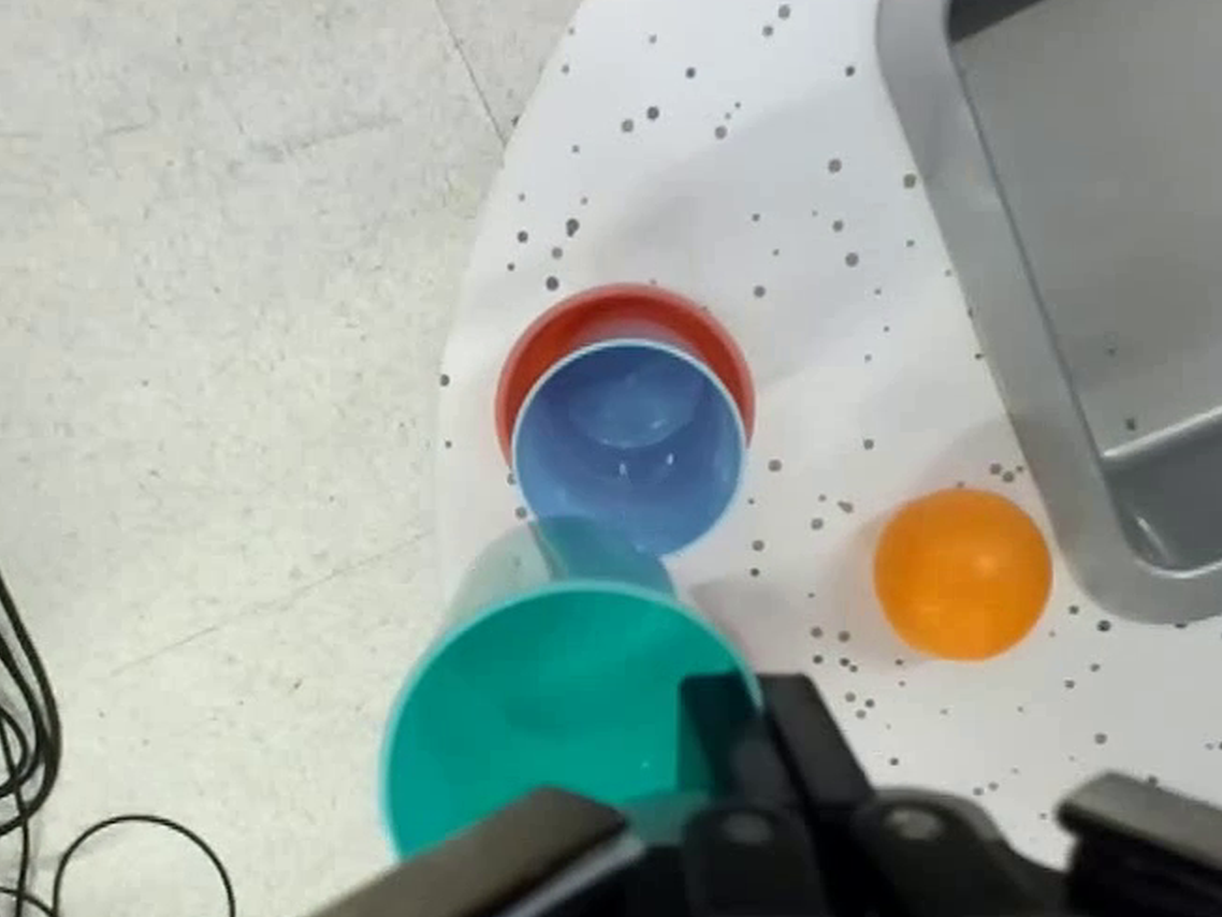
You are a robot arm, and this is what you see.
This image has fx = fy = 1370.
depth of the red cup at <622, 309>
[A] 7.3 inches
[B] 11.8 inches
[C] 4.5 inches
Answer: [B]
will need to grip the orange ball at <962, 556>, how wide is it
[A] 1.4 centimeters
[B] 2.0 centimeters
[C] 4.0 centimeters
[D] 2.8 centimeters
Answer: [C]
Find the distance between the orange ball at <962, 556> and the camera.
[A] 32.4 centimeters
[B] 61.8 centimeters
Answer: [A]
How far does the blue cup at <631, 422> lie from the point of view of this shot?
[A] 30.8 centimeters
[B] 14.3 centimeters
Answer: [A]
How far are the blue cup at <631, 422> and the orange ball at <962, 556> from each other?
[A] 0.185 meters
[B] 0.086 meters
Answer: [B]
